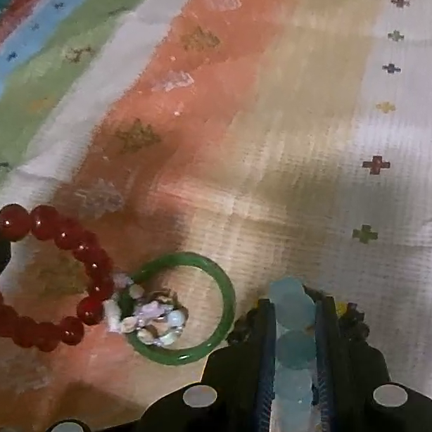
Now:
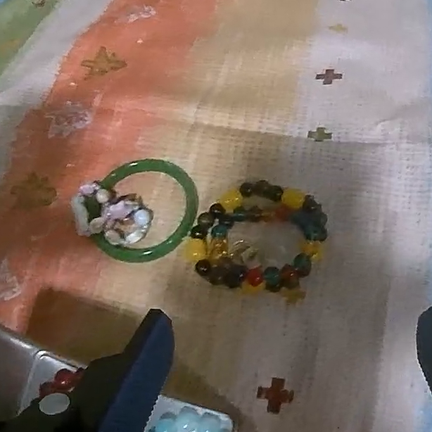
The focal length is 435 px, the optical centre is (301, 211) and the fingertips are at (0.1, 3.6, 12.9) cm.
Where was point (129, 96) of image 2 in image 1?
[164, 178]
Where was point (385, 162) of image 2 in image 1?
out of view
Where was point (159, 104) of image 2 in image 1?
[195, 190]
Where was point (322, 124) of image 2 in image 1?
[367, 221]
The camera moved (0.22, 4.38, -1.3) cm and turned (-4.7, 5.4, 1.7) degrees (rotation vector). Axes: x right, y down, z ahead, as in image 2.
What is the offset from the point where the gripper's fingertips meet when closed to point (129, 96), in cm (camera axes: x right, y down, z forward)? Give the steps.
In image 1: (164, 178)
Lens distortion: too large to triangulate
Depth by eye ≈ 30.8 cm
Right of the camera ≈ -13.3 cm
Down from the camera ≈ -8.9 cm
Offset = (right, down, depth) − fingertips = (-13.3, -8.9, 30.8) − (0.1, 3.6, 12.9) = (-13.4, -12.5, 17.9) cm
Between the fingers? no
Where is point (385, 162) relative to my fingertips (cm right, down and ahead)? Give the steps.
In image 1: out of view, so can't triangulate
Depth by eye ≈ 28.0 cm
Right of the camera ≈ 5.5 cm
Down from the camera ≈ -3.3 cm
Offset = (right, down, depth) − fingertips = (5.5, -3.3, 28.0) − (0.1, 3.6, 12.9) = (5.4, -6.9, 15.1) cm
Between the fingers? no
